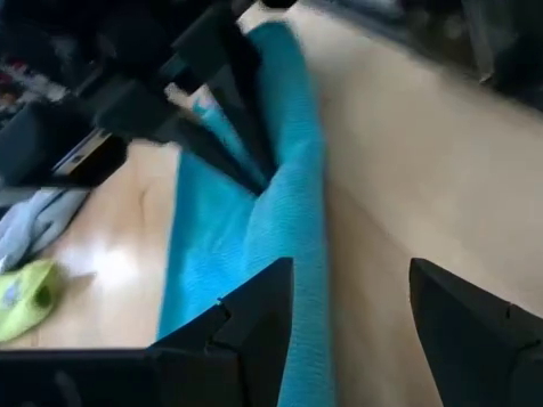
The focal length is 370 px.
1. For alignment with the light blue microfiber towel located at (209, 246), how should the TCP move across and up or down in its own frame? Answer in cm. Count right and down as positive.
(-6.9, 3.1)
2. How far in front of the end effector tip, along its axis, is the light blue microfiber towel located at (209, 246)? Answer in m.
0.081
